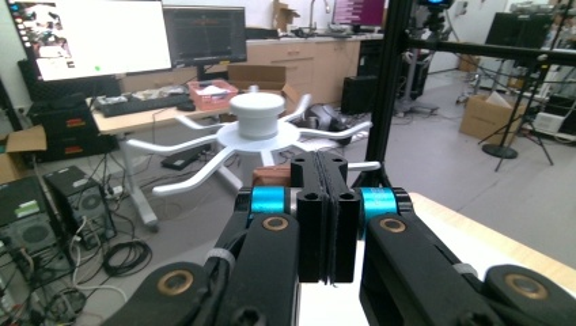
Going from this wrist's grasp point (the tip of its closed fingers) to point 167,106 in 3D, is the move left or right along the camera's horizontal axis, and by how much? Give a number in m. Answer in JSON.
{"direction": "left", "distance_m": 0.642}

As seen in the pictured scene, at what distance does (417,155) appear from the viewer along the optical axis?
257.9 cm

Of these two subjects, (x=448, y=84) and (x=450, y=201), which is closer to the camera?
(x=450, y=201)

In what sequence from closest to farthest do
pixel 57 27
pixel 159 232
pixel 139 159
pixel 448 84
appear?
pixel 57 27
pixel 159 232
pixel 139 159
pixel 448 84

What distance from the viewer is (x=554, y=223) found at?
1768mm

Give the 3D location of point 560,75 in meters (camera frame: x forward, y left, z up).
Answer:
(2.922, -2.714, 0.870)

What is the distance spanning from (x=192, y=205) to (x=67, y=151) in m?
1.304

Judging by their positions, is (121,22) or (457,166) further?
(457,166)

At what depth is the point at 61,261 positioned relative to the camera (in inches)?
51.25

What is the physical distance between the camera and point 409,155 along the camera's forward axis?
257.8 centimetres

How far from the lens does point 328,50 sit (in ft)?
10.687

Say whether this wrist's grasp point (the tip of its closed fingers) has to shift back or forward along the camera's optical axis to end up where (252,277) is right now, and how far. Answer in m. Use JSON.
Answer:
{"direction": "back", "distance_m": 0.059}

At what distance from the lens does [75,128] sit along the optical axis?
2.291 meters

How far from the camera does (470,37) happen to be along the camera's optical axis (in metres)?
4.041

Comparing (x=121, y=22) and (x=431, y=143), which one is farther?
(x=431, y=143)

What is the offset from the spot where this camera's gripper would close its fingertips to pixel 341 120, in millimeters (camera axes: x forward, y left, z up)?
(2635, -487, 402)

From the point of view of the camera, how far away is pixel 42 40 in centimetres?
127.7

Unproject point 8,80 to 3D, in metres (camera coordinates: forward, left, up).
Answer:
(2.187, 2.086, 0.610)

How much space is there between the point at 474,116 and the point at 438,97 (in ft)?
4.855

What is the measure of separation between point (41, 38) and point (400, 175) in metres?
2.275

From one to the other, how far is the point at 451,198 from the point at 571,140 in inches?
73.93

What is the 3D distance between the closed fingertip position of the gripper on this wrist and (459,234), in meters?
0.738

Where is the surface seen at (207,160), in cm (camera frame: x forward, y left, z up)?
(237.0, 65.2, 1.3)

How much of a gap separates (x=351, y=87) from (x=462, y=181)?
63.00 inches

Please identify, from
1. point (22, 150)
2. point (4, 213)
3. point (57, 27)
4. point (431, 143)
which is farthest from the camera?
point (431, 143)

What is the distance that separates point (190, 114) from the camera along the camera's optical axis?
145.5 centimetres

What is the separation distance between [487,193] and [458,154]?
65.4 centimetres
